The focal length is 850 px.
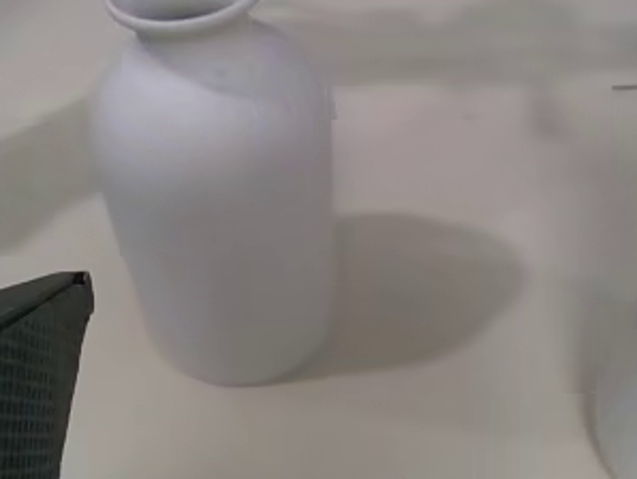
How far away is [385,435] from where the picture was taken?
0.926 ft

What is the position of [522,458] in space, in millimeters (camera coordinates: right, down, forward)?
(66, 70, 273)

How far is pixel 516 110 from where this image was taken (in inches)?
15.74

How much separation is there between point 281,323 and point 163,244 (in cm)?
5.0

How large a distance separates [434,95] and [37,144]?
19.0 cm

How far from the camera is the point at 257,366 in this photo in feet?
0.950

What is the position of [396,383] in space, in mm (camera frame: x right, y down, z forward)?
(27, 50, 296)

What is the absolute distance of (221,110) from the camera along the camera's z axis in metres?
0.227

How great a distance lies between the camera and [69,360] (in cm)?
9.4

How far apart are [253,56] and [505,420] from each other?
147 millimetres

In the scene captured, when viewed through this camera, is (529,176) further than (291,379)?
Yes

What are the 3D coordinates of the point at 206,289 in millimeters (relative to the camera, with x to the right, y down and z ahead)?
(-35, 15, 263)

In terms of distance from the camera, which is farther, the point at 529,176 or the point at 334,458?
the point at 529,176

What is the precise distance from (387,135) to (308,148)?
151mm

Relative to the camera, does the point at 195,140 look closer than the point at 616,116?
Yes

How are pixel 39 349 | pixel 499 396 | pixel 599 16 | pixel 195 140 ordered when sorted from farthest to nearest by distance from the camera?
pixel 599 16 → pixel 499 396 → pixel 195 140 → pixel 39 349

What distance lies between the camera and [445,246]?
340 mm

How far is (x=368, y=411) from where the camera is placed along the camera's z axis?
28.9cm

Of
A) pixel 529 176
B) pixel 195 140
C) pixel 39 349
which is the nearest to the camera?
pixel 39 349

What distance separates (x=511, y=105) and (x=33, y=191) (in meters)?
0.224

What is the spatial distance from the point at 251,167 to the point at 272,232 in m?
0.025

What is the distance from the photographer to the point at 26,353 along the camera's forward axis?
80 mm

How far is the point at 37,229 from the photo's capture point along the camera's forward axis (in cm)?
35.5
